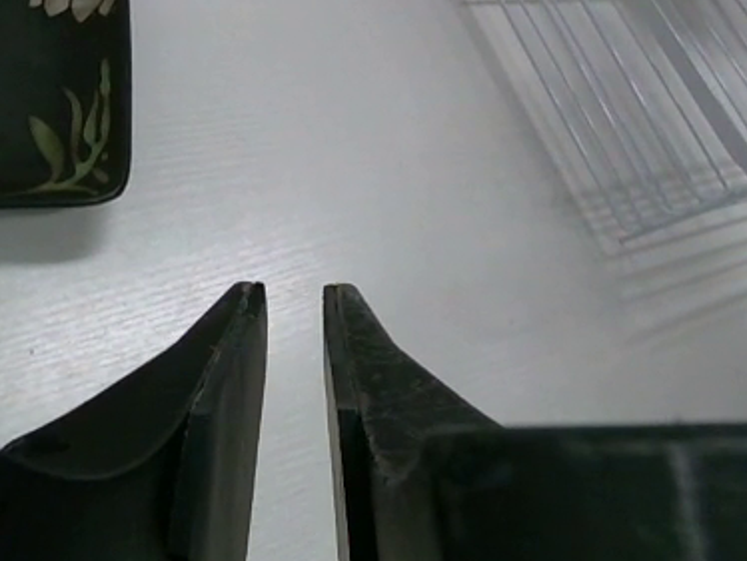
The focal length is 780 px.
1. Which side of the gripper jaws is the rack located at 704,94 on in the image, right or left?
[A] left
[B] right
[B] right
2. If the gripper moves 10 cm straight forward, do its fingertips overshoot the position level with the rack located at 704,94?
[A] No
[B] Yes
[A] No
